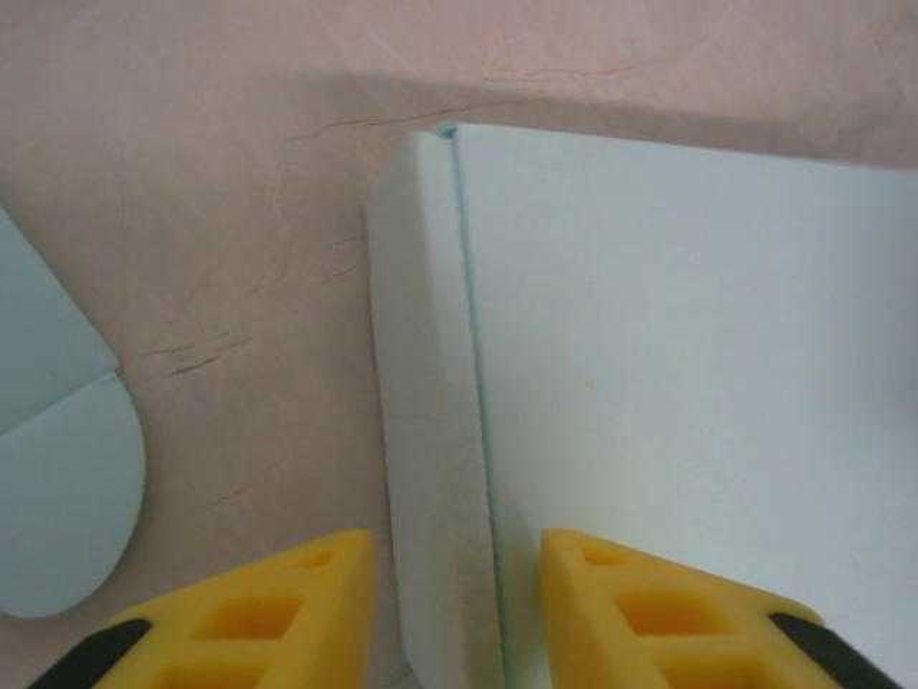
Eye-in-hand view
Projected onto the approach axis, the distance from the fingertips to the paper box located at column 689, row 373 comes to 1 inch.
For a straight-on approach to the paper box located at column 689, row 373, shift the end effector 2 inches to the right and 1 inch up.
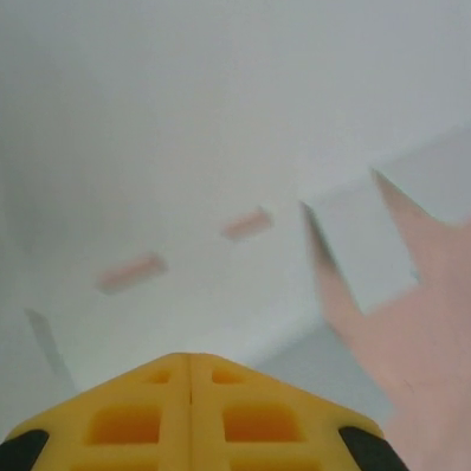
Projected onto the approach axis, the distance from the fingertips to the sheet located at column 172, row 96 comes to 3 inches.
